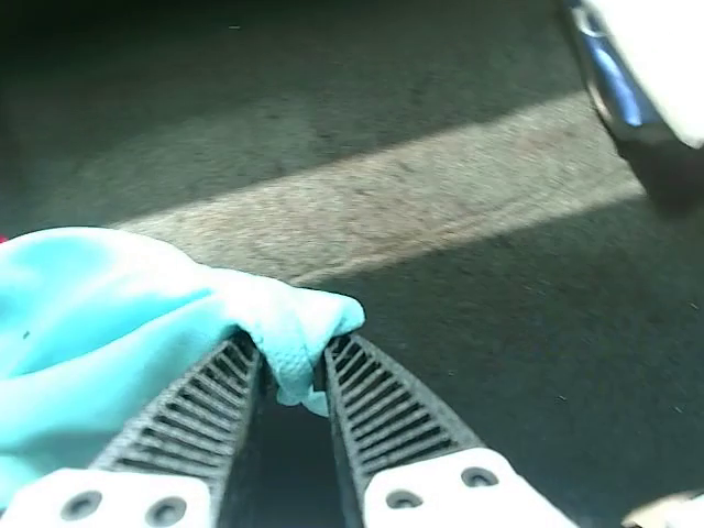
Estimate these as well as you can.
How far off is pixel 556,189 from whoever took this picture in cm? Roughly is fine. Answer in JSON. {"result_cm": 34}
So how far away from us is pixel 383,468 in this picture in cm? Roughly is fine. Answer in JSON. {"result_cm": 8}
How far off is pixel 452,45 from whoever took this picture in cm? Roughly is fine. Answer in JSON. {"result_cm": 37}
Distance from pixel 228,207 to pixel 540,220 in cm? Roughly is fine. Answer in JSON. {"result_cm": 21}
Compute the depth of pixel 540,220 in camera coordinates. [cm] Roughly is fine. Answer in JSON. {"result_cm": 34}
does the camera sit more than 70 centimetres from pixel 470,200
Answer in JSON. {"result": false}
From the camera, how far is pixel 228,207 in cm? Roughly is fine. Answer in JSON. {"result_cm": 34}
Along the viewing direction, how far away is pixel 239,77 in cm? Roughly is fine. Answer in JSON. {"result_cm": 37}
